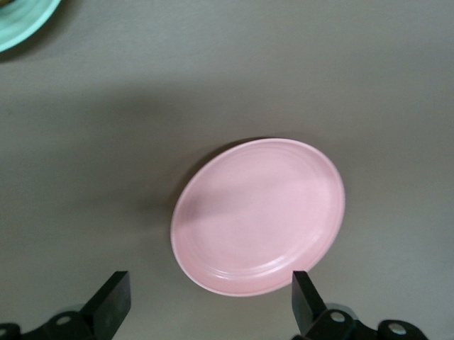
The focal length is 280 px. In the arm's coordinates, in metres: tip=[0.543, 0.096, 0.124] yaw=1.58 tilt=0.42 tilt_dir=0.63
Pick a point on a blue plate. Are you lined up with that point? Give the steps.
Blue plate: pixel (23, 17)
Where the gripper would land: (187, 190)
Error right in the image ≈ -0.103 m
Error up in the image ≈ 0.147 m
Image right, in the arm's axes = (cos(yaw), sin(yaw)) = (cos(1.58), sin(1.58)) = (-0.009, 1.000)
Image up, in the arm's axes = (-sin(yaw), cos(yaw)) = (-1.000, -0.009)
Move = error right × image right + error up × image up = -0.103 × (-0.009, 1.000) + 0.147 × (-1.000, -0.009) = (-0.146, -0.104) m
Target = tip + move = (0.543, 0.096) + (-0.146, -0.104) = (0.397, -0.008) m
Distance to move = √((-0.146)² + (-0.104)²) = 0.179 m
Lined up (within 0.02 m)? 0.179 ≥ 0.02, so no
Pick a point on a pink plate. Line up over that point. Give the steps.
Pink plate: pixel (257, 217)
Where the gripper would land: (187, 190)
Error right in the image ≈ 0.078 m
Error up in the image ≈ -0.057 m
Image right, in the arm's axes = (cos(yaw), sin(yaw)) = (cos(1.58), sin(1.58)) = (-0.009, 1.000)
Image up, in the arm's axes = (-sin(yaw), cos(yaw)) = (-1.000, -0.009)
Move = error right × image right + error up × image up = 0.078 × (-0.009, 1.000) + (-0.057) × (-1.000, -0.009) = (0.056, 0.079) m
Target = tip + move = (0.543, 0.096) + (0.056, 0.079) = (0.599, 0.175) m
Distance to move = √(0.056² + 0.079²) = 0.097 m
Lined up before the move (within 0.02 m)? 0.097 ≥ 0.02, so no
